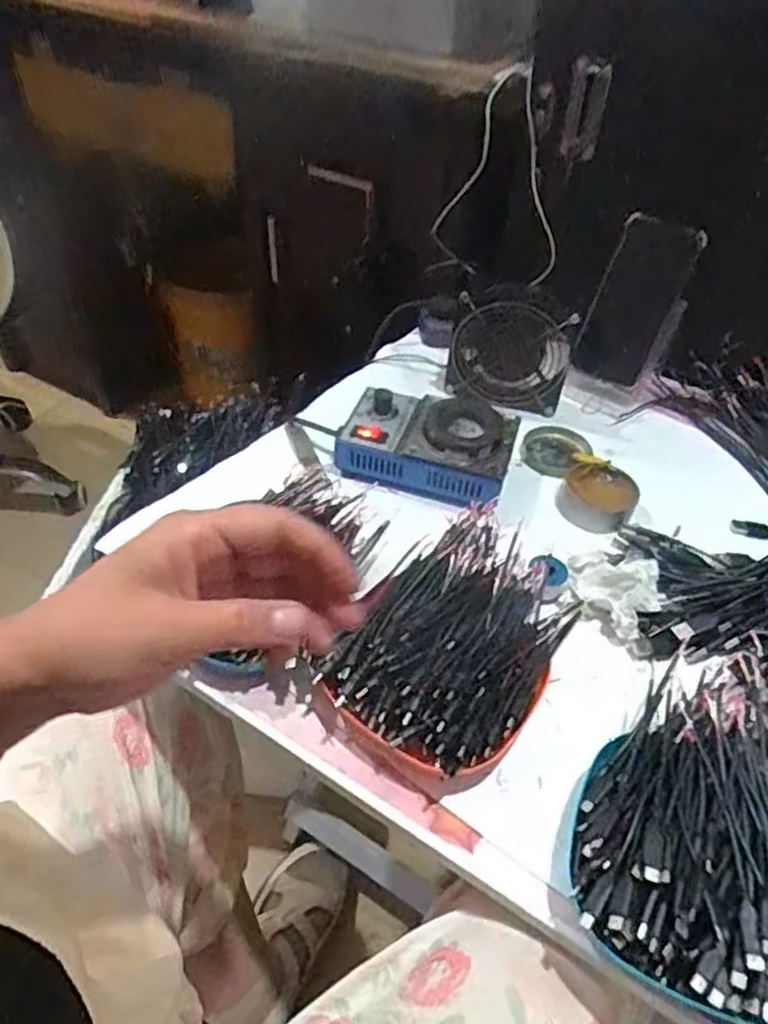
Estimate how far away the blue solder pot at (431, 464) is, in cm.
63.2
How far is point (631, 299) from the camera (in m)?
0.721
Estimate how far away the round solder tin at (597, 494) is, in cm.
62.1
